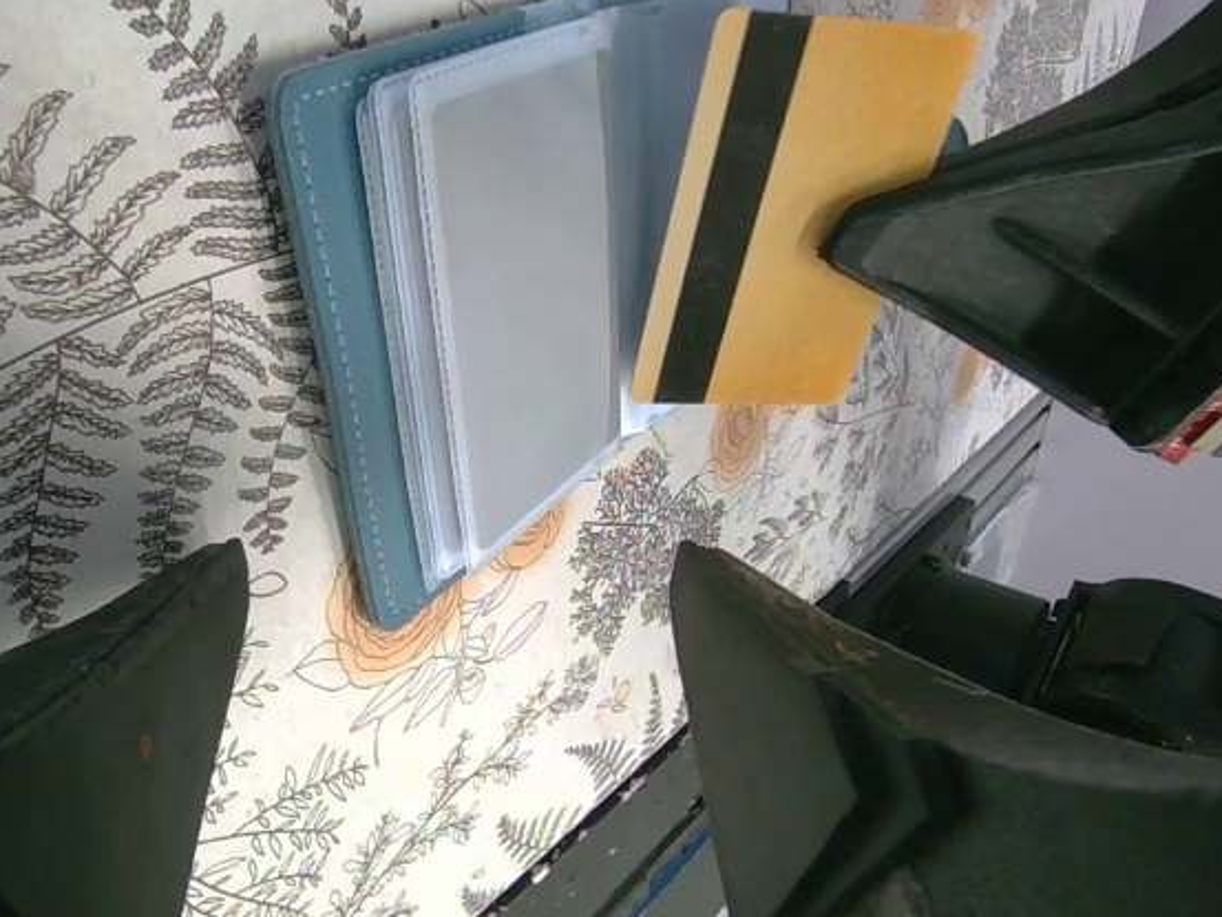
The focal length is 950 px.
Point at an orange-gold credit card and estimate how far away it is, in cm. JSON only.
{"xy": [827, 87], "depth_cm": 18.0}
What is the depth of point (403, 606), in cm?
18.4
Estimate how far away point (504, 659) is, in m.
0.23
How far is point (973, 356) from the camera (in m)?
0.49
